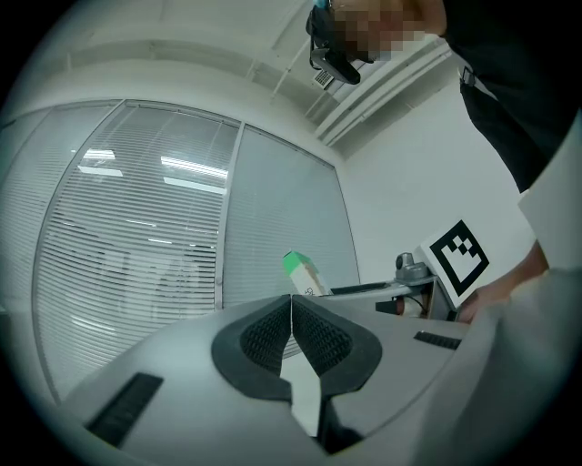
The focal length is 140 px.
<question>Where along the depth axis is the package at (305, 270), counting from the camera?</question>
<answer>I'd say 15.2 cm.</answer>
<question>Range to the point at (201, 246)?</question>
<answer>57.4 cm from the camera.</answer>
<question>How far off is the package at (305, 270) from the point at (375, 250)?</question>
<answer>roughly 130.0 cm</answer>
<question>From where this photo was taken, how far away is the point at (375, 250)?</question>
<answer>It's about 118.0 cm away.</answer>
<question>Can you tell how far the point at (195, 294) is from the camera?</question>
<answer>That's 49.5 cm.</answer>
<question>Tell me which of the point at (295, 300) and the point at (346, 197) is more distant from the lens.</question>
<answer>The point at (346, 197) is more distant.</answer>
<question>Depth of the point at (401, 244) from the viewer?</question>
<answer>100.6 cm from the camera.</answer>
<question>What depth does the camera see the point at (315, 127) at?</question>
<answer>Looks like 171.4 cm.</answer>
